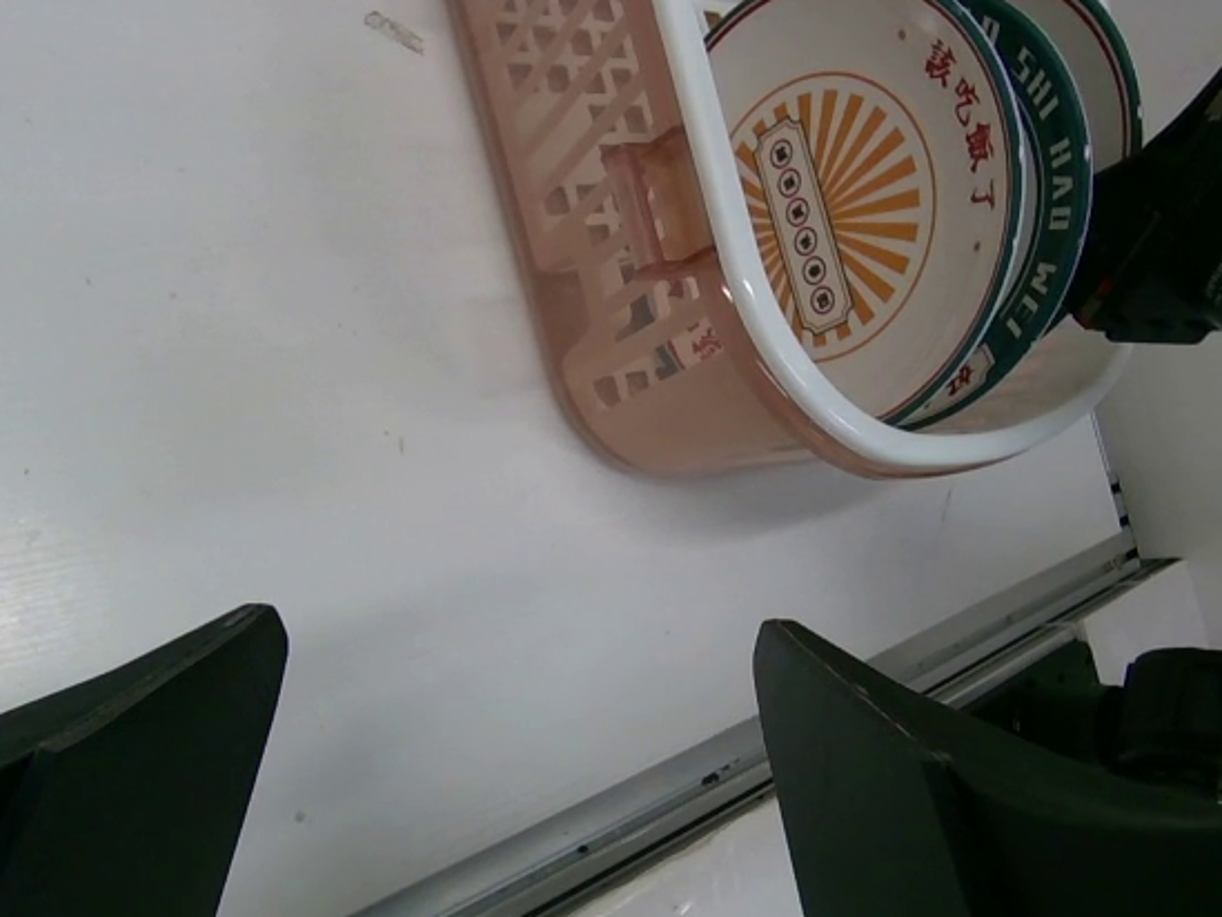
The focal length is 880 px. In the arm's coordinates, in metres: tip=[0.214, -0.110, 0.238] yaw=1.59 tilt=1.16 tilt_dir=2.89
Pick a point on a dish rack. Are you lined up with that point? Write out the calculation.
Dish rack: at (680, 368)
Spot straight below the gripper: (231, 672)
Offset right in the picture ≈ 0.135 m
Offset up in the picture ≈ 0.116 m
Picture right, in the arm's axes = (cos(yaw), sin(yaw)) = (cos(1.59), sin(1.59)) = (-0.019, 1.000)
Picture up, in the arm's axes = (-sin(yaw), cos(yaw)) = (-1.000, -0.019)
Move = offset right × picture right + offset up × picture up = 0.135 × (-0.019, 1.000) + 0.116 × (-1.000, -0.019) = (-0.119, 0.133) m
New position = tip + move = (0.214, -0.110) + (-0.119, 0.133) = (0.095, 0.023) m
Length of the move = √((-0.119)² + 0.133²) = 0.178 m
Lined up (within 0.02 m)? 0.178 ≥ 0.02, so no
